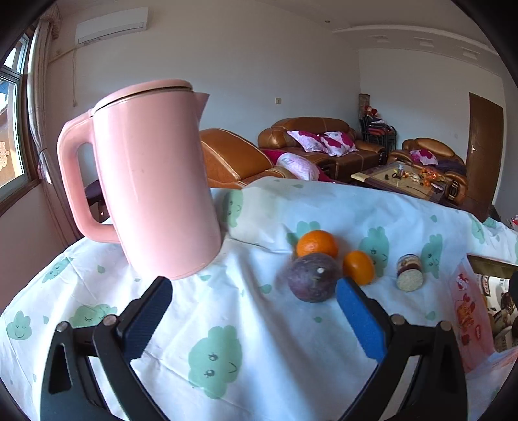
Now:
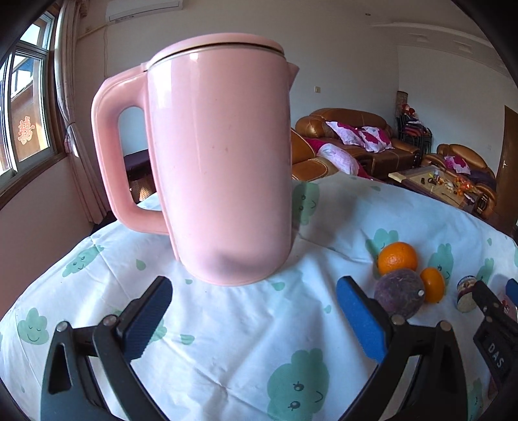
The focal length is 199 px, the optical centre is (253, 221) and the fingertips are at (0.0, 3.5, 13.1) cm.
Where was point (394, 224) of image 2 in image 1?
[315, 215]
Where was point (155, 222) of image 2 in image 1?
[110, 233]
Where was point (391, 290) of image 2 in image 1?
[298, 272]
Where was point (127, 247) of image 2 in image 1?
[90, 256]
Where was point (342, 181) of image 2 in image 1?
[264, 184]
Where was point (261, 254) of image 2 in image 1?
[188, 252]
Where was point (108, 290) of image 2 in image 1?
[76, 289]
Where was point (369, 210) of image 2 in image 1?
[288, 205]
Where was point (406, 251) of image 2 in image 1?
[319, 237]
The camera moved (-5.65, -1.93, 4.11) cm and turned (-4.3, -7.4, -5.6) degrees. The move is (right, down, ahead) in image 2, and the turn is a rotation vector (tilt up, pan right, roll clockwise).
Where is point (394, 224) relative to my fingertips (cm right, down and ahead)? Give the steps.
In image 1: (315, 215)
Lens distortion: too large to triangulate
Depth ≈ 19.2 cm
Right of the camera ≈ 16.9 cm
Down from the camera ≈ 0.4 cm
From the fingertips = (right, down, depth) - fingertips = (16.9, 0.4, 19.2) - (0.0, 3.5, 13.1) = (16.9, -3.1, 6.1) cm
Would the fingertips close on that exact spot? no
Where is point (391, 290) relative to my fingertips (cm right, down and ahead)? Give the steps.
In image 1: (298, 272)
Lens distortion: too large to triangulate
Depth ≈ 12.8 cm
Right of the camera ≈ 11.5 cm
Down from the camera ≈ 5.7 cm
From the fingertips = (right, down, depth) - fingertips = (11.5, 5.7, 12.8) - (0.0, 3.5, 13.1) = (11.5, 2.2, -0.3) cm
Would the fingertips close on that exact spot? no
